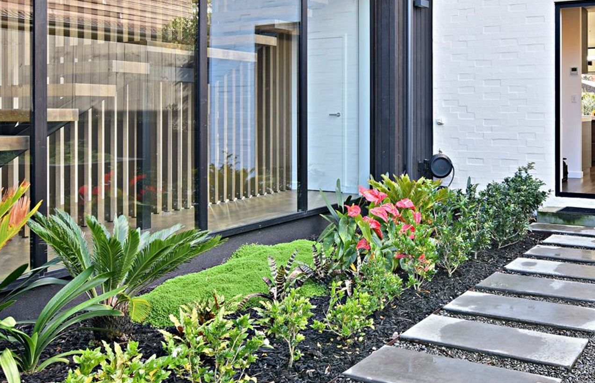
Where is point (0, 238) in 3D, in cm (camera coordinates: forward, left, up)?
(259, 100, -14)

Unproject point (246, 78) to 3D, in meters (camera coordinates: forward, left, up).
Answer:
(4.74, 0.35, 0.83)

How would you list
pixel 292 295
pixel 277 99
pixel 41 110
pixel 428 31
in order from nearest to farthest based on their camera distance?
pixel 292 295, pixel 41 110, pixel 277 99, pixel 428 31

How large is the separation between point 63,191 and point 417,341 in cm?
203

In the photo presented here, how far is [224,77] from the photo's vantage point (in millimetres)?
4536

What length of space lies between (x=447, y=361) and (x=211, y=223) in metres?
2.19

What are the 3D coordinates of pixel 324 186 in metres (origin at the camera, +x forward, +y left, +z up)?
(5.67, -0.26, 0.06)

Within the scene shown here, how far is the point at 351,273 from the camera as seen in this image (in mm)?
3833

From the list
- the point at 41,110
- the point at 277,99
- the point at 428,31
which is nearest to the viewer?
the point at 41,110

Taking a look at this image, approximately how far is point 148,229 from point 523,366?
2399 mm

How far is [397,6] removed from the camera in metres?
5.92

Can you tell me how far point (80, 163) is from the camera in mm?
3840

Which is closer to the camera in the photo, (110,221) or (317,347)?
(317,347)

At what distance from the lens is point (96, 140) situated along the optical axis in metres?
3.89

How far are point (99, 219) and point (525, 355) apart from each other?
246cm

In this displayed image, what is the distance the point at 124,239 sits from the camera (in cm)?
318

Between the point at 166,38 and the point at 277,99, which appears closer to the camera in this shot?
the point at 166,38

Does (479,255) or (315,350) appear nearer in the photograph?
(315,350)

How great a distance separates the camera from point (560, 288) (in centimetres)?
374

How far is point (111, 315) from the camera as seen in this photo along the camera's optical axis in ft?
10.2

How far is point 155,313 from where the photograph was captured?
10.8ft

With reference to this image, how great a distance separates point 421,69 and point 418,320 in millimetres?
3569

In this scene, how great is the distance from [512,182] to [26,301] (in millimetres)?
3512
